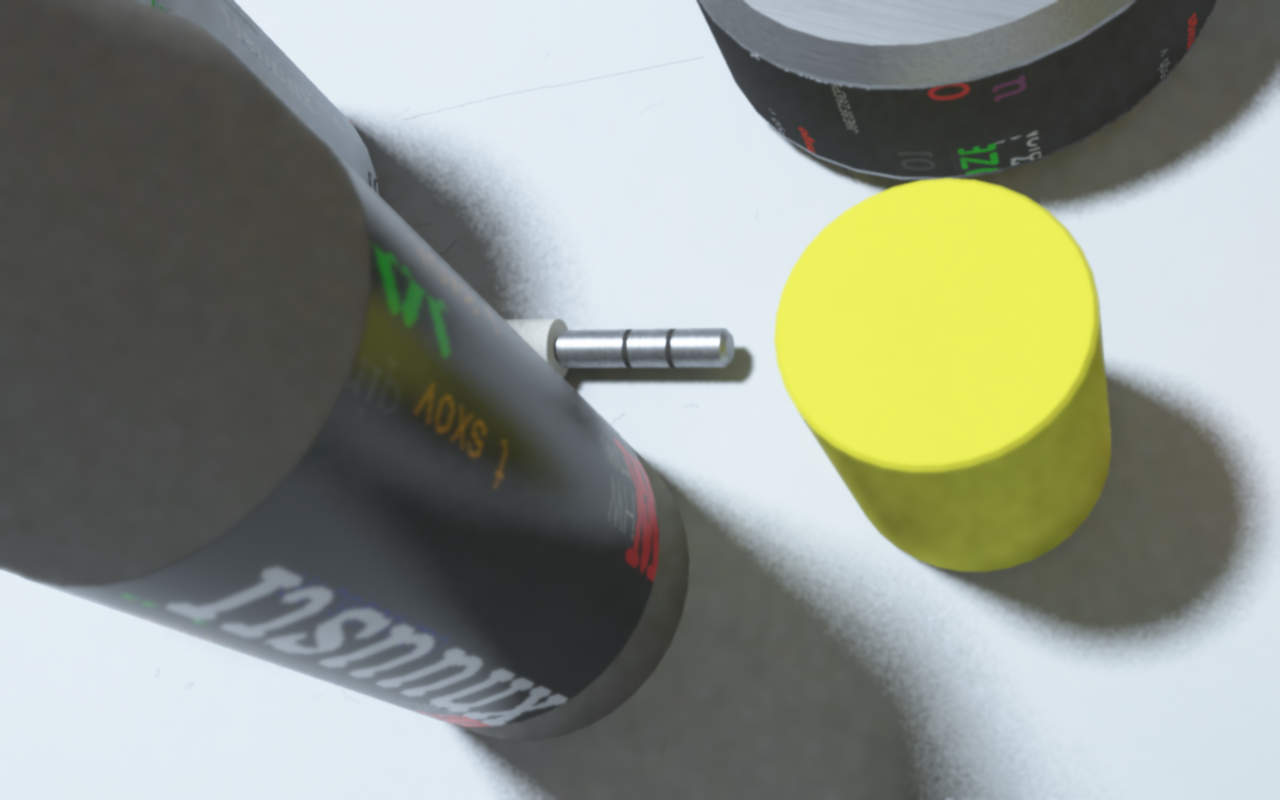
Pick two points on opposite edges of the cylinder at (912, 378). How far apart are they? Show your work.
Physical span ~ 3.7 cm
Edge pixels: (786, 390), (1104, 362)
Apparent span = sqrt((1104 - 786)**2 + (390 - 362)**2) = 319 px
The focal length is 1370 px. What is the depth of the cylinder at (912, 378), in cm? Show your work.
Distance = focal length * physical span / apparent span = 1370 * 3.7 / 319 = 15.9 cm
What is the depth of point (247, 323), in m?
0.110
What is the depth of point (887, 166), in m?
0.218
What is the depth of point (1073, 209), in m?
0.213
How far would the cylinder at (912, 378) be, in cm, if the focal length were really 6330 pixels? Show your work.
Distance = focal length * physical span / apparent span = 6330 * 3.7 / 319 = 73.4 cm
